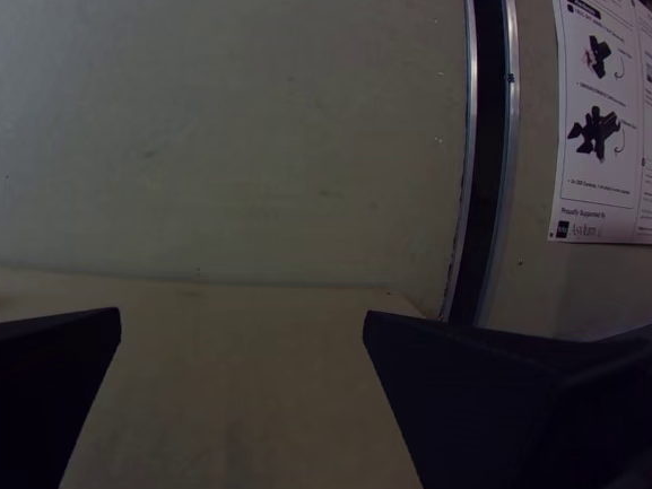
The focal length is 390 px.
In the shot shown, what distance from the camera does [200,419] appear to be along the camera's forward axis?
268mm

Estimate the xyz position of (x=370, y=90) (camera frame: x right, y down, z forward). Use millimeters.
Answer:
(73, -225, 546)

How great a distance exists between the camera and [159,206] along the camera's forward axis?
51.9cm

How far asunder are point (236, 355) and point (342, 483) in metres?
0.184

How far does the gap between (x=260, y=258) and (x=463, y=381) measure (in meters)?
0.513

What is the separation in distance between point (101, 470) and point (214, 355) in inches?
7.09

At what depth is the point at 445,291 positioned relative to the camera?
2.150ft

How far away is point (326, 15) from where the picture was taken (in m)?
0.505

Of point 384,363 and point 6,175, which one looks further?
point 6,175

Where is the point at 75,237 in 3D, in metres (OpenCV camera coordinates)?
(-0.375, -0.006, 0.500)

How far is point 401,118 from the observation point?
566 millimetres

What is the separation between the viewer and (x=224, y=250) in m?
0.554

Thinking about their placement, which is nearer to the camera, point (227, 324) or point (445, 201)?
point (227, 324)

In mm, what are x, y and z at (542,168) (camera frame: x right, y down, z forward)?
(411, -129, 634)

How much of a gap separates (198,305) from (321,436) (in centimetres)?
26.2

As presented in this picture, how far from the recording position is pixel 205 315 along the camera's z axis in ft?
1.449

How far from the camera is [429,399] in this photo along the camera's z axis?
3.19 inches

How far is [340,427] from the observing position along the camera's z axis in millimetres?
286

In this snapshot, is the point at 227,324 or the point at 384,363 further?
the point at 227,324

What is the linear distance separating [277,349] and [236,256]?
0.677ft

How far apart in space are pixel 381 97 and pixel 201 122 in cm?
26.8

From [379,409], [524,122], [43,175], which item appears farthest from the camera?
[524,122]

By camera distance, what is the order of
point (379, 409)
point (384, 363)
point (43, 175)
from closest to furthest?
point (384, 363) < point (379, 409) < point (43, 175)
